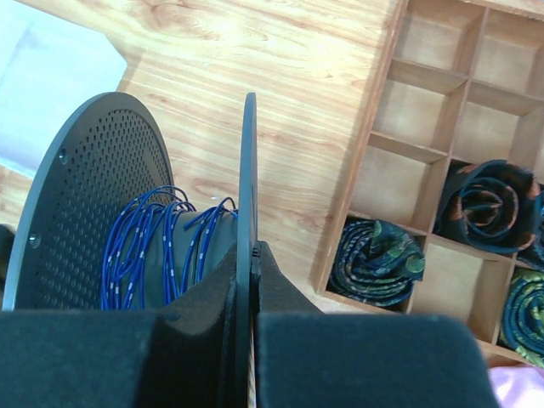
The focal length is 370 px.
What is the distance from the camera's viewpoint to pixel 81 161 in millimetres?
133

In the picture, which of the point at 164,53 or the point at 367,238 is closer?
the point at 367,238

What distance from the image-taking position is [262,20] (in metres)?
0.443

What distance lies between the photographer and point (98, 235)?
0.146 metres

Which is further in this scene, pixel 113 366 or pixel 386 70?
pixel 386 70

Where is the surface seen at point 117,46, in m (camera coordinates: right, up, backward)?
(-0.192, 0.196, -0.447)

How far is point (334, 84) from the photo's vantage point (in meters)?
0.431

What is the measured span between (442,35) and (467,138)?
128mm

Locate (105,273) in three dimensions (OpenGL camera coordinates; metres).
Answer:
(-0.068, -0.028, -0.149)

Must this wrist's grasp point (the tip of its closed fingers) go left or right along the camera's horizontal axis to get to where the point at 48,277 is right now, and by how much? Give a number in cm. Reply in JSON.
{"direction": "left", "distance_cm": 6.3}

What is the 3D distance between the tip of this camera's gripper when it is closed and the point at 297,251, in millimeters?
267

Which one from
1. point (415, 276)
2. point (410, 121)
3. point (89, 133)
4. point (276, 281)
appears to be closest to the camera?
point (276, 281)

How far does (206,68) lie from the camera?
17.29 inches

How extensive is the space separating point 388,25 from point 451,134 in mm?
160

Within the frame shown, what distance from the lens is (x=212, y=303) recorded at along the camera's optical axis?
0.272 feet

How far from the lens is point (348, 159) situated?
42.1 cm

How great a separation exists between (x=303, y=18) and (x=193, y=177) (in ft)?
0.768

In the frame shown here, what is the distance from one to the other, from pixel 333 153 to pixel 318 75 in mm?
96

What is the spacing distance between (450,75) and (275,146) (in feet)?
0.650

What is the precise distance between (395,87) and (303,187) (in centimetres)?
15.8

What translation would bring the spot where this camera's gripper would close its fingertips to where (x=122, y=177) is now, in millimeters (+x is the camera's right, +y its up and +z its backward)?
(-60, 31, -16)

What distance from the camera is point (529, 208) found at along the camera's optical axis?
1.116 feet

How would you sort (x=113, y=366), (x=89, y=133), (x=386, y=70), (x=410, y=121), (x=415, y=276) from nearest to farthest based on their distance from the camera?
(x=113, y=366)
(x=89, y=133)
(x=415, y=276)
(x=386, y=70)
(x=410, y=121)

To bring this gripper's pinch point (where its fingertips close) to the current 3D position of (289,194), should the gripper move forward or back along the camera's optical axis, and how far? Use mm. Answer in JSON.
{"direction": "forward", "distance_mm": 270}

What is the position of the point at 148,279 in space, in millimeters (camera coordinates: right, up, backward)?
(-52, -32, -154)

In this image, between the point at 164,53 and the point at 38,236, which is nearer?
the point at 38,236

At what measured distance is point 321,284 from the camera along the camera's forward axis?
360 millimetres
